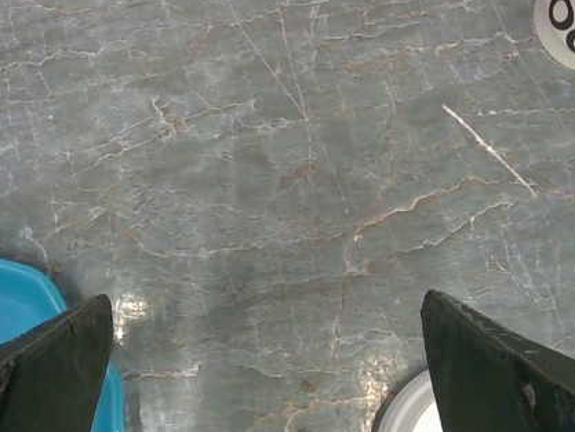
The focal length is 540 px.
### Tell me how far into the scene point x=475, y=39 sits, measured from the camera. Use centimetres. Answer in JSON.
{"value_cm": 30.2}

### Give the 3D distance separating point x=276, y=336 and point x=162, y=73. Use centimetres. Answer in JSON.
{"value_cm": 14.1}

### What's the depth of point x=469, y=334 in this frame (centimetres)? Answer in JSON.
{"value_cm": 11.6}

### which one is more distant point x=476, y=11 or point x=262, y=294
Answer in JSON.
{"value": "point x=476, y=11"}

